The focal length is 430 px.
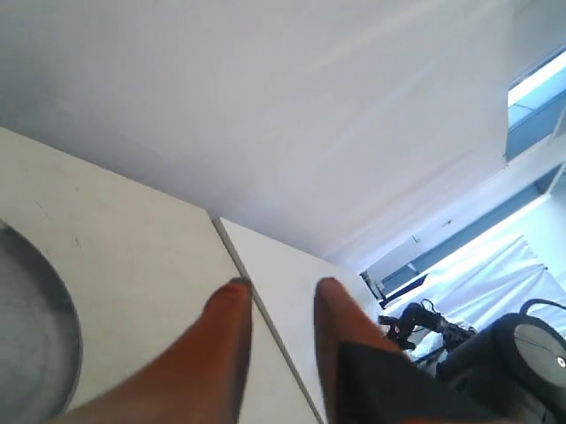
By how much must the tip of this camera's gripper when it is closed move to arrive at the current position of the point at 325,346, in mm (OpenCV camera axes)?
(8, 1, -26)

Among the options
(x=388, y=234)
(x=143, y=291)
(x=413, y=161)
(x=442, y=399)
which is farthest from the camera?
(x=388, y=234)

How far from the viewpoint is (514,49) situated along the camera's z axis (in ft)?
4.18

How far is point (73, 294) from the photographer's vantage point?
51.0 cm

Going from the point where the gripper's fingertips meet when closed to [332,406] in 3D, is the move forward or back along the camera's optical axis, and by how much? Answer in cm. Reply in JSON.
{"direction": "back", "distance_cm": 3.4}

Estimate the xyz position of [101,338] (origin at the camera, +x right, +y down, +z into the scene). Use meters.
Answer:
(-0.206, 0.167, 0.501)

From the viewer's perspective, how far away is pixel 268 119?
99.4 cm

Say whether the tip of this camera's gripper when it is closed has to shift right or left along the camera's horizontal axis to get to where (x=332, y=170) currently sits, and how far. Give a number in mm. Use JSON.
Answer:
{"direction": "right", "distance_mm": 152}

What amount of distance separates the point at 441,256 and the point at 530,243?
79.5 cm

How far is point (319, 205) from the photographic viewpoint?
141.4 cm

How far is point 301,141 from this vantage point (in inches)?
44.06

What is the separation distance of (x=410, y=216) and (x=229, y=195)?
1070 millimetres

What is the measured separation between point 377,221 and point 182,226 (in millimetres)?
1060

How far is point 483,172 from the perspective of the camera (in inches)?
76.63

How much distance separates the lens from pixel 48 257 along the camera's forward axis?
514 mm

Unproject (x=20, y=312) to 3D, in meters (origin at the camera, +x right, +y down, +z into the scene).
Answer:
(-0.251, 0.115, 0.423)

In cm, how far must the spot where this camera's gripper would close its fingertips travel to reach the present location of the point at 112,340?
46.4

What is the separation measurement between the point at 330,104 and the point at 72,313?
76.3 cm

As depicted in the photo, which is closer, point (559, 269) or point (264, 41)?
point (264, 41)

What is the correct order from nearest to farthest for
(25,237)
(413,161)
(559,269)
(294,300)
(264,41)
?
(25,237) → (264,41) → (294,300) → (413,161) → (559,269)

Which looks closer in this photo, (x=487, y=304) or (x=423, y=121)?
(x=423, y=121)

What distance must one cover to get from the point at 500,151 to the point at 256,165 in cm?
125.9

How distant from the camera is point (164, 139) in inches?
35.16

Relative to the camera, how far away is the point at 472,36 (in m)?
1.13

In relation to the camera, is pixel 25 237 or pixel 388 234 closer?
pixel 25 237

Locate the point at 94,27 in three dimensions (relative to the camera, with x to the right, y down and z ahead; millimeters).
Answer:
(-281, -247, 659)

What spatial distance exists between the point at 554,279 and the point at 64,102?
14.451 feet
